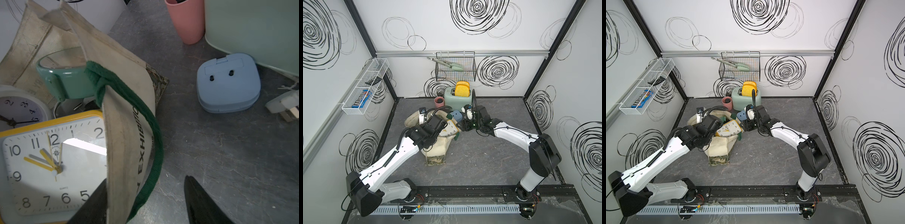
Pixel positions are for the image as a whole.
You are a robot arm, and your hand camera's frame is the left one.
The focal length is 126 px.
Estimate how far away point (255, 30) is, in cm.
17.9
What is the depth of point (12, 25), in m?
0.389
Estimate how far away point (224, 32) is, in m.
0.218
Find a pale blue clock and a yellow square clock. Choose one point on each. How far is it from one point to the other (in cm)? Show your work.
Pale blue clock: pixel (227, 83), depth ≈ 20.7 cm
Yellow square clock: pixel (47, 165), depth ≈ 13.2 cm
Gap across the image ≈ 25.6 cm
Depth gap = 20.7 − 13.2 = 7.5 cm
Distance = √(gap across the image² + depth gap²) = √(25.6² + 7.5²) = 26.7 cm
